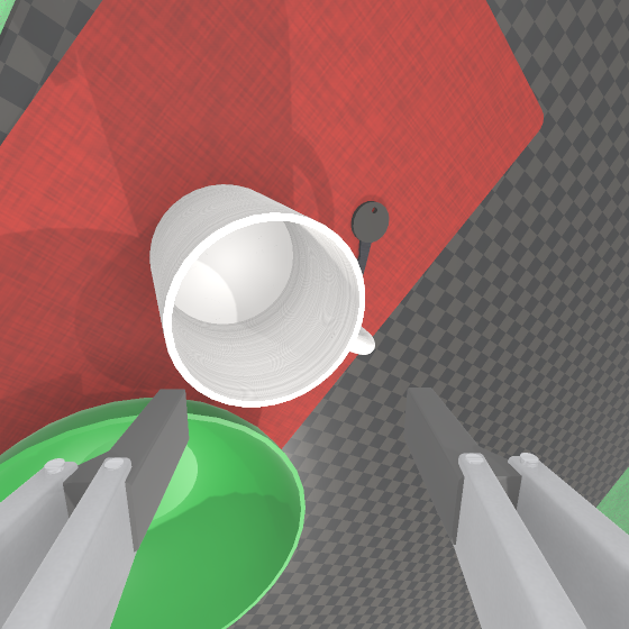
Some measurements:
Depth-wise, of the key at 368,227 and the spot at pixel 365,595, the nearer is the key at 368,227.
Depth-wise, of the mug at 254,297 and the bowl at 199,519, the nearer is the mug.
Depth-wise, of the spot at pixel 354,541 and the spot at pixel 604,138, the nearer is the spot at pixel 604,138.
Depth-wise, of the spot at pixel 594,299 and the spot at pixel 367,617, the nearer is the spot at pixel 594,299.
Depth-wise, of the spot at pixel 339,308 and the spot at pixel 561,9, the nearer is the spot at pixel 339,308.
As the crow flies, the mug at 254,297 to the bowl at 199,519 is eighteen centimetres.
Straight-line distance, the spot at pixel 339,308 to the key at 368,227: nine centimetres.
